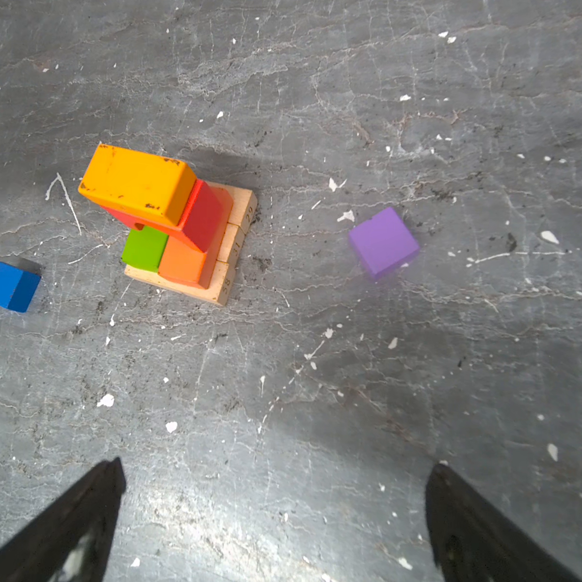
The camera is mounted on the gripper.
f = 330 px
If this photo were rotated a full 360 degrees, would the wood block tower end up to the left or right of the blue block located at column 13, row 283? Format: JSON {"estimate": "right"}
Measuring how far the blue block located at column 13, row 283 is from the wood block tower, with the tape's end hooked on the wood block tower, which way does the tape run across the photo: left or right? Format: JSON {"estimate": "left"}
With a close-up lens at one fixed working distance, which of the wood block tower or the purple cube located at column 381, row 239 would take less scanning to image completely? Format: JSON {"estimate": "the purple cube"}
